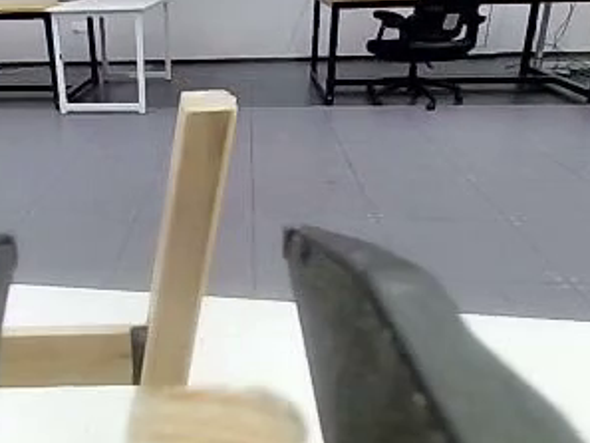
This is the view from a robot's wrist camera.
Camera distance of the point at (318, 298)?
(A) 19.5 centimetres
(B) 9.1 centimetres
B
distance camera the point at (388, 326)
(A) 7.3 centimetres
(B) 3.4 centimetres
A
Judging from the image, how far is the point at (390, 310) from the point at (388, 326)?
0.2 centimetres
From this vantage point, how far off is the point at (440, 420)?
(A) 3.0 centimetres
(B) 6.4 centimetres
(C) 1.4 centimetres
B
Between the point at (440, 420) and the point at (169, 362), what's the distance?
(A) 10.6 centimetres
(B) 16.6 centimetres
B
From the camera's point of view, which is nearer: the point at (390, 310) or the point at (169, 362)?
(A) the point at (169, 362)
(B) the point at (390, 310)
B
